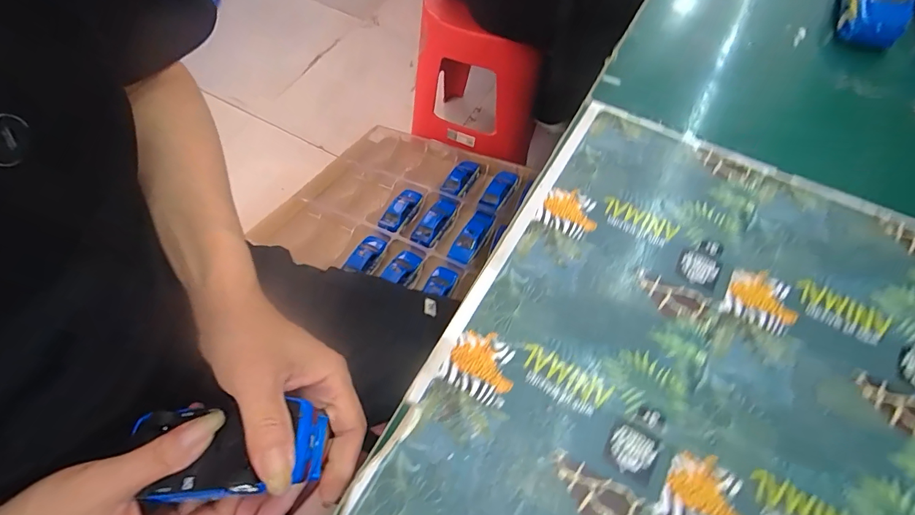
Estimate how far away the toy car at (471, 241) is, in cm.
84.0
